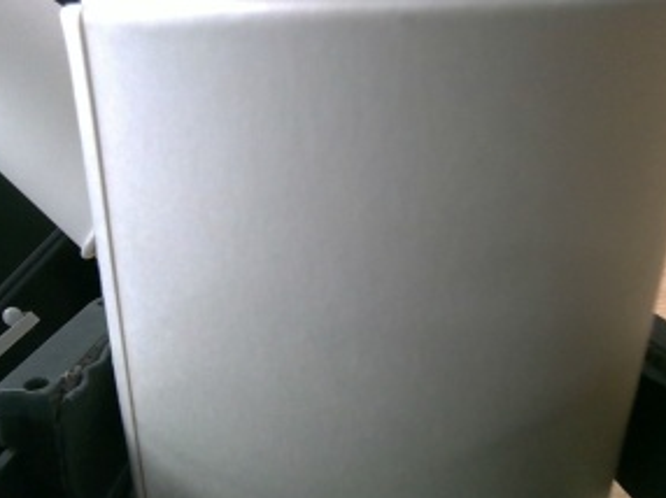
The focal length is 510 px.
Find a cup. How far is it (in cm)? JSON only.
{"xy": [380, 289], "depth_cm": 5.2}
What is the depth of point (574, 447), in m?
0.063
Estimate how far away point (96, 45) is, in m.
0.050
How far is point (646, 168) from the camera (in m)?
0.052
